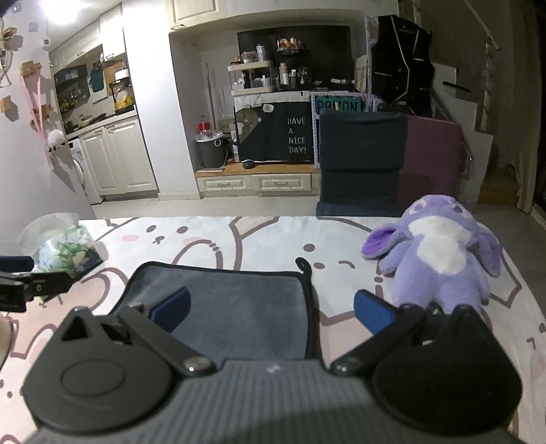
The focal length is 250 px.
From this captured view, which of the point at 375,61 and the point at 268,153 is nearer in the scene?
the point at 375,61

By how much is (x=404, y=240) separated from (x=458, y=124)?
5.495 ft

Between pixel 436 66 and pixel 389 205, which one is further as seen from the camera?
pixel 436 66

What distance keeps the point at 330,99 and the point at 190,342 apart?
1.81 meters

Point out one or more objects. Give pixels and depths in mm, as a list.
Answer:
- dark chair (361, 164): 1015 mm
- towel (239, 307): 329 mm
- purple plush toy (440, 252): 290 mm

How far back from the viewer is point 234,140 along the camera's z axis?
2108 mm

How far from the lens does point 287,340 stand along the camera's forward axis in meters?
0.27

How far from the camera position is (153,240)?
1.598 ft

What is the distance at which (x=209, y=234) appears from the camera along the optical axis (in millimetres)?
485

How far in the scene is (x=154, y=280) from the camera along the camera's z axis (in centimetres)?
37.9

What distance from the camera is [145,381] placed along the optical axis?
4.6cm

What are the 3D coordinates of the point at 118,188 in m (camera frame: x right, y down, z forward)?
(-1.670, -0.473, 2.338)

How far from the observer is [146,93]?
1687 millimetres

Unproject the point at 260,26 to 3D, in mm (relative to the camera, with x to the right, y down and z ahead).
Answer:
(-111, -1743, 1637)

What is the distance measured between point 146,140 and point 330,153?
5.744 ft

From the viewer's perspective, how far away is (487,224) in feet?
5.15

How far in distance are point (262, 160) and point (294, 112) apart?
19.13 inches

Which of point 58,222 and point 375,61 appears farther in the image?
point 375,61
